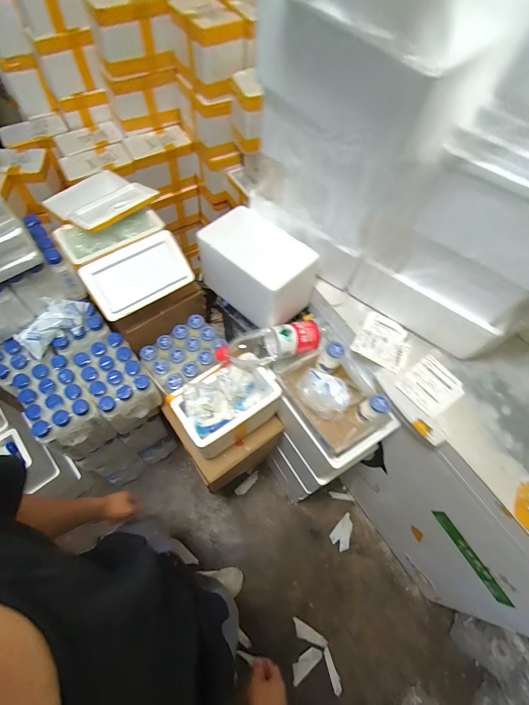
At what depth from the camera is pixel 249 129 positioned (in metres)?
1.16

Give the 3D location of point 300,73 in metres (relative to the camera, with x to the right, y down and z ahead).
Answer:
(0.057, -0.464, 0.598)

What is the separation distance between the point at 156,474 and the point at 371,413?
3.221 ft

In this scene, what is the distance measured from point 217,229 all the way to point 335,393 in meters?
0.53

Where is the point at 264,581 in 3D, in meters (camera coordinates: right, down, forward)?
(-0.004, 0.905, 1.209)

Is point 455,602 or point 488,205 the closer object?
point 488,205

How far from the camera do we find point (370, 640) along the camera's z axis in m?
1.15

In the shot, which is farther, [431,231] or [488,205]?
[431,231]

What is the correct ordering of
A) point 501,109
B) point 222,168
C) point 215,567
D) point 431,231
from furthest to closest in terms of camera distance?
point 222,168, point 215,567, point 431,231, point 501,109

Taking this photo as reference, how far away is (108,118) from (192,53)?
54.7 centimetres

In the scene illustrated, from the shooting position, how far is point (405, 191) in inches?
25.05

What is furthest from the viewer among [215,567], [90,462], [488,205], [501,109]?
[215,567]

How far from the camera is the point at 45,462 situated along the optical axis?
1.01m

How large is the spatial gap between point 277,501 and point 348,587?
410mm

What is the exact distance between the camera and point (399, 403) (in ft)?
2.63

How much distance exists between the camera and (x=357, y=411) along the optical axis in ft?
2.67

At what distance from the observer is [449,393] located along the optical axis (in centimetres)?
81.0

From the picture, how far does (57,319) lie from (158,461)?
77.6cm

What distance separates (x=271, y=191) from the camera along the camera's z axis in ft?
2.78

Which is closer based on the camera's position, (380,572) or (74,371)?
(74,371)

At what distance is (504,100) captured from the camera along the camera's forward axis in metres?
0.50

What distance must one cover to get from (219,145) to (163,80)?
28.2 centimetres

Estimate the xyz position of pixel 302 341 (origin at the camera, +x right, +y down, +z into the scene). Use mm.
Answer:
(94, -22, 849)
